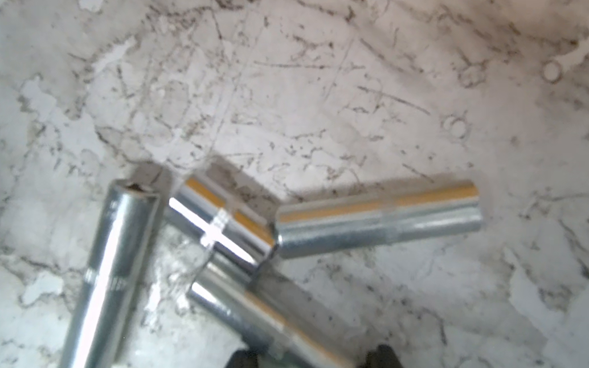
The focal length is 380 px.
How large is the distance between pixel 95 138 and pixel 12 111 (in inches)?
0.86

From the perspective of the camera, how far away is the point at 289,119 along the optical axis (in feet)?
0.304

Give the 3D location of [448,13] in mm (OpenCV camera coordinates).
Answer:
(37, -38, 87)

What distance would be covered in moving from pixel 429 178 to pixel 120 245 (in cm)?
7.3

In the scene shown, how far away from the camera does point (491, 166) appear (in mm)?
90

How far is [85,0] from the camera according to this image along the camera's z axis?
3.72 inches

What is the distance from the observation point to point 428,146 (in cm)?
9.1

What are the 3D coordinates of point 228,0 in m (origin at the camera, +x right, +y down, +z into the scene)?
(-0.016, -0.042, 0.091)

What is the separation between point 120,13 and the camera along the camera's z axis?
0.094 meters

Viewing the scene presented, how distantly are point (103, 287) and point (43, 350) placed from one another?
0.028 m

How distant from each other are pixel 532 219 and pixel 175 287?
8.8 centimetres

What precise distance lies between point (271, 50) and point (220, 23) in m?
0.014

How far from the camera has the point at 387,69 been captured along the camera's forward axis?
0.090 m

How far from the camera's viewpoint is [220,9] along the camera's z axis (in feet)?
0.301

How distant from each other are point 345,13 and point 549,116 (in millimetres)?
54

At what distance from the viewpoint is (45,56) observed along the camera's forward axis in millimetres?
96

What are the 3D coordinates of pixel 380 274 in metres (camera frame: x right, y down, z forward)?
(0.021, 0.020, 0.093)

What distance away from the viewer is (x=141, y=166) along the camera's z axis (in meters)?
0.096
